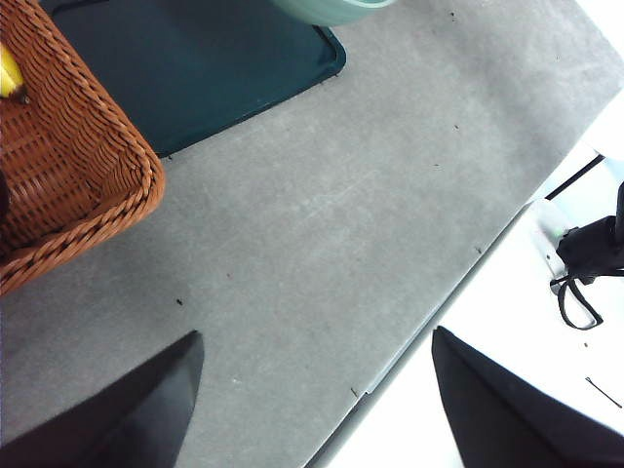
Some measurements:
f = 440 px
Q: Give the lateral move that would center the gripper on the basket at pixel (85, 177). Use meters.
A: 0.172 m left
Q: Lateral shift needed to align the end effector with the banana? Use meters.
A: 0.210 m left
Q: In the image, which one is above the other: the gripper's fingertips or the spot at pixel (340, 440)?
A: the gripper's fingertips
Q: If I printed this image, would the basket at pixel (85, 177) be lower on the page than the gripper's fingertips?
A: no
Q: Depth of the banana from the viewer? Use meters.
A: 0.302 m
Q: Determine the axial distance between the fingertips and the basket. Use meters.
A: 0.214 m
